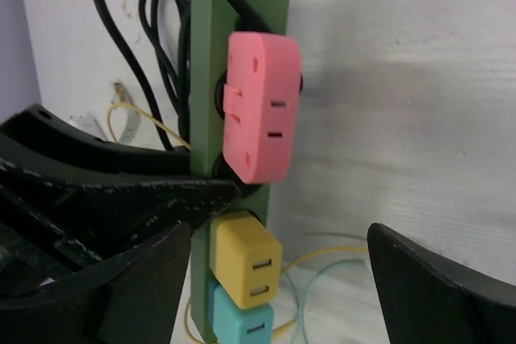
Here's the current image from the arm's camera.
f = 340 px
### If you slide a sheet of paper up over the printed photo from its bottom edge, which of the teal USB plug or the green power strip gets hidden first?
The teal USB plug.

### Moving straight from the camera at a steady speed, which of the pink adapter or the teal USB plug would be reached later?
The teal USB plug.

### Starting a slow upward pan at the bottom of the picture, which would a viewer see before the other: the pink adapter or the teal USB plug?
The teal USB plug.

